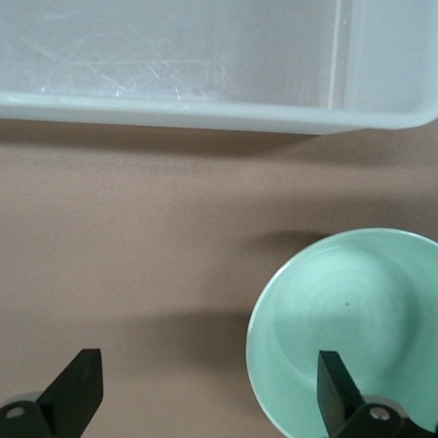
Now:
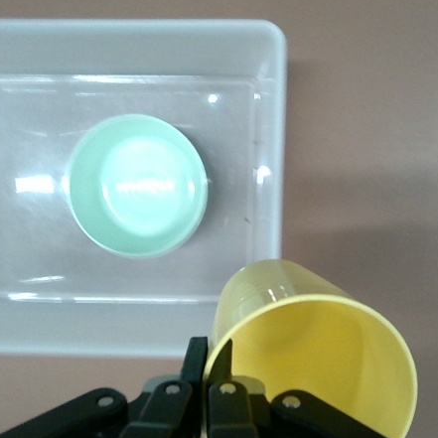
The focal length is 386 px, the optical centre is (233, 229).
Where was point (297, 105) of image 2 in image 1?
out of view
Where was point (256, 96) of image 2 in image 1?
out of view
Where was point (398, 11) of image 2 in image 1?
out of view
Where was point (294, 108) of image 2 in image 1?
out of view
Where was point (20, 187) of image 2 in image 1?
out of view
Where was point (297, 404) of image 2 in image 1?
on the gripper
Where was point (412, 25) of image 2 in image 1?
out of view
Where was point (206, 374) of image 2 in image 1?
on the gripper
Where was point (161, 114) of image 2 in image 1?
out of view
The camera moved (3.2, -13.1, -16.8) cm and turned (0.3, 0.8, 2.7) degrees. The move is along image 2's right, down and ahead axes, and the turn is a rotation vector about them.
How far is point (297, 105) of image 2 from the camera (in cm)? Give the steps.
Same point in image 1: out of view, so can't triangulate
Depth ≈ 36.3 cm
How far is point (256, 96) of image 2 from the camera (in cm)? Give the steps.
Same point in image 1: out of view, so can't triangulate
Depth ≈ 36.0 cm
